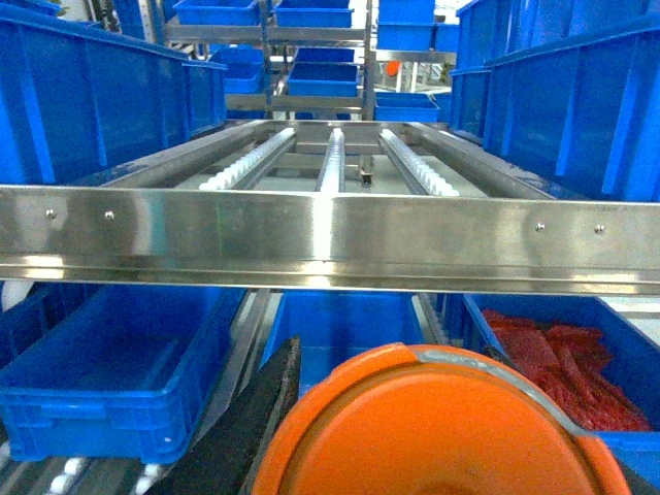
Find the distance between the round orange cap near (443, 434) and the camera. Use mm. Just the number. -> 64
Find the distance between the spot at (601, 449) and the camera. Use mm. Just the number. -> 64
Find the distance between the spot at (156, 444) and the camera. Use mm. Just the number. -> 719
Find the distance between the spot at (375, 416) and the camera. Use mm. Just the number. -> 65
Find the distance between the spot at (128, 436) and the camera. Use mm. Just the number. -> 711
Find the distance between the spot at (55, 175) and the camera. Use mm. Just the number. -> 427
